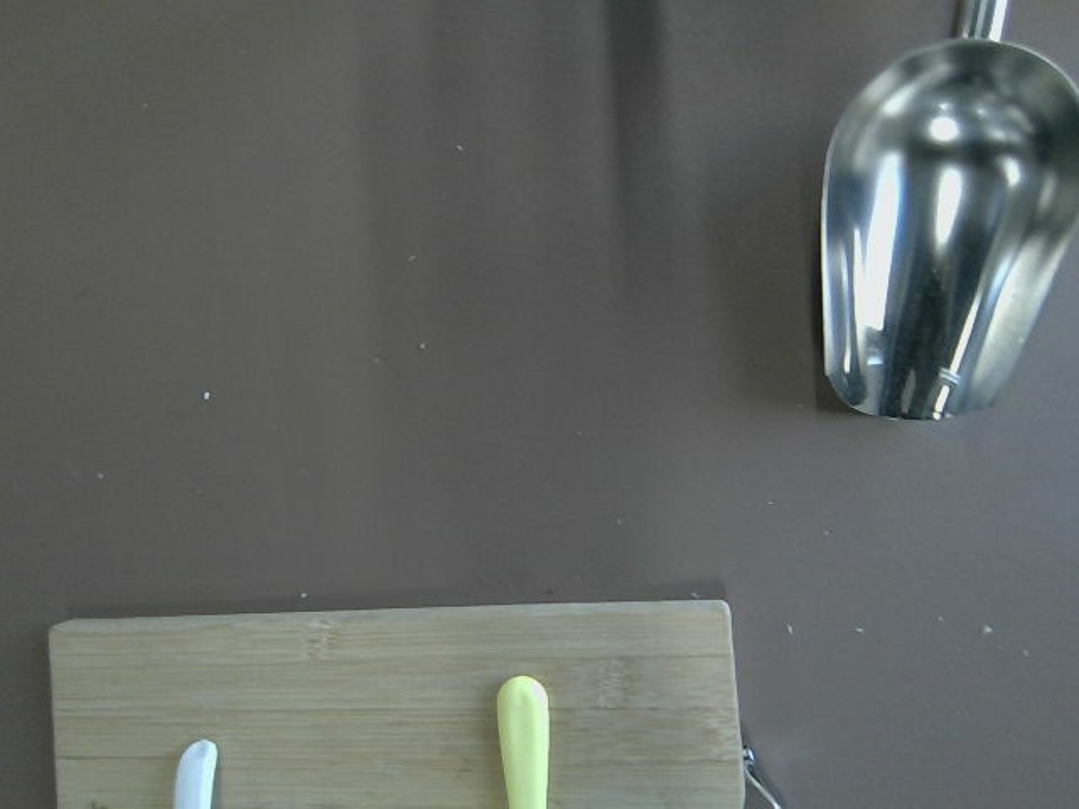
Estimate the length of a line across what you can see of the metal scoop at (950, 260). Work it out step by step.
True span ~ 14.6 cm
Opposite edges: (950, 41), (950, 415)
Span in the image = 415 - 41 = 374 px
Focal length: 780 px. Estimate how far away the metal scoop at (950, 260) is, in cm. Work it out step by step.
Distance from the camera = focal length * true span / span in the image = 780 * 14.6 / 374 = 30.4 cm
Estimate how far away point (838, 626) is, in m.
0.339
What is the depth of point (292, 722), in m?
0.361
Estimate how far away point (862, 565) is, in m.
0.338
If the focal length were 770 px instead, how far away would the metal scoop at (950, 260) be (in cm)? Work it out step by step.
Distance from the camera = focal length * true span / span in the image = 770 * 14.6 / 374 = 30.1 cm
